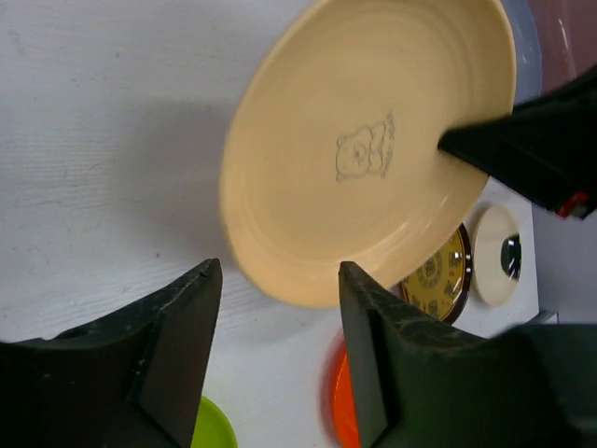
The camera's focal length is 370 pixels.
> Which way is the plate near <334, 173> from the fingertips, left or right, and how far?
Right: 30 mm.
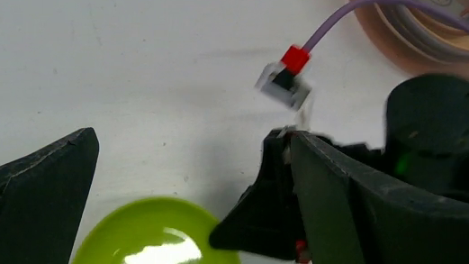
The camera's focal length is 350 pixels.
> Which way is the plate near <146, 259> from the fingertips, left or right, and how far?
Left: 48 mm.
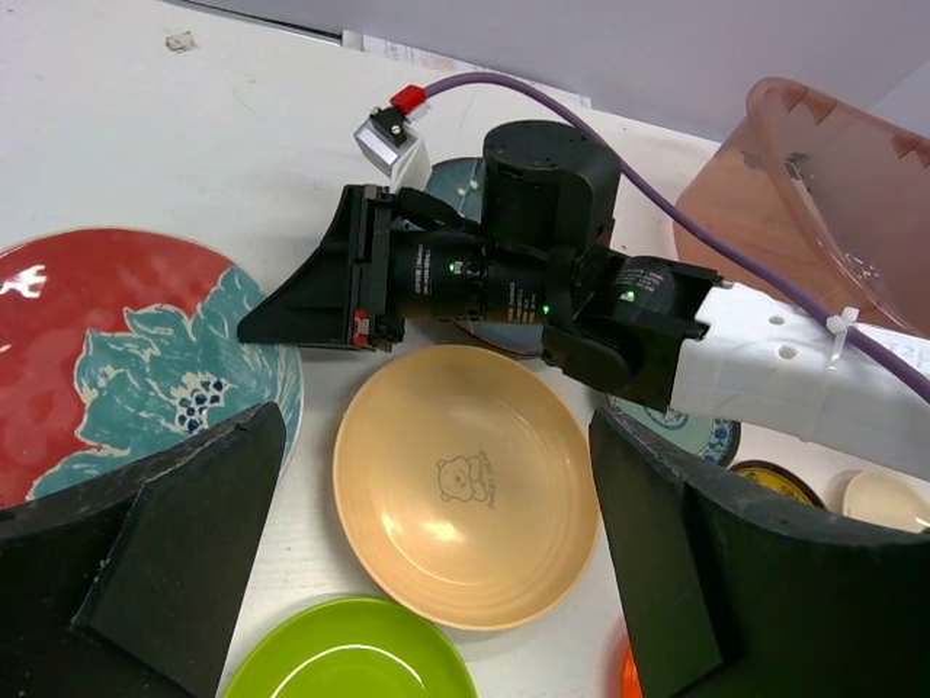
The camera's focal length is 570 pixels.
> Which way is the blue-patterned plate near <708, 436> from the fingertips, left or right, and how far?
Right: 235 mm.
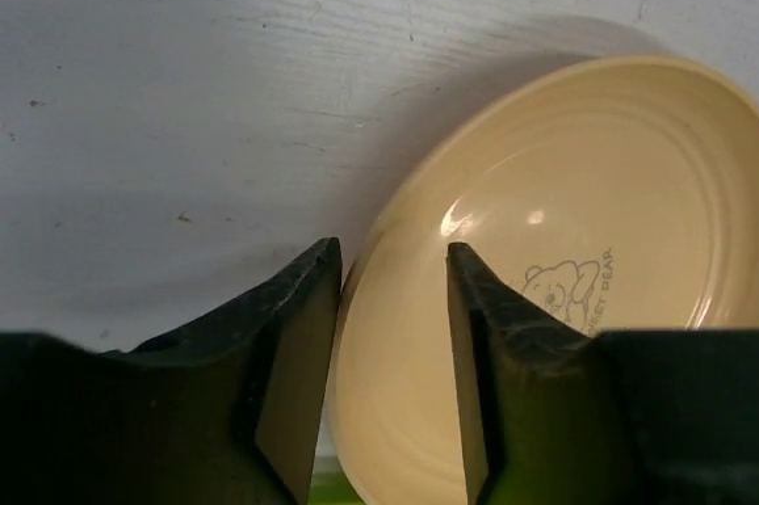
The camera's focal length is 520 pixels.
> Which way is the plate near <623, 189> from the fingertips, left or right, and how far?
Right: 87 mm.
